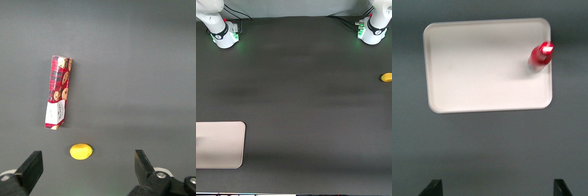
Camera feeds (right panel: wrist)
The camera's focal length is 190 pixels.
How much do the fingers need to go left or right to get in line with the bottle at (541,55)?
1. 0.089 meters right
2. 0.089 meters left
1

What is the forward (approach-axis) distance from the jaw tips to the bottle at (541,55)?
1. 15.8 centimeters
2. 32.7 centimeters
2

